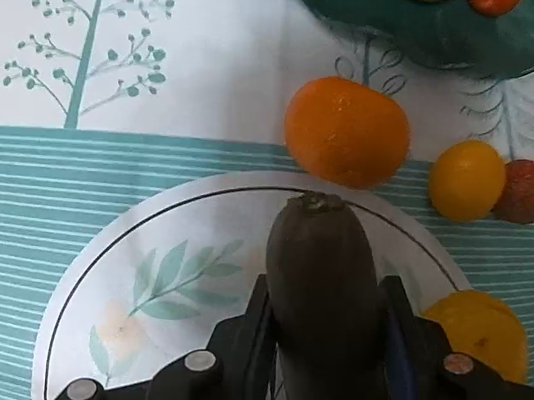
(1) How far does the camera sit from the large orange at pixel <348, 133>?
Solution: About 12.8 centimetres
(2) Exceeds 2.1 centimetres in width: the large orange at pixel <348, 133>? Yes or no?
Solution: Yes
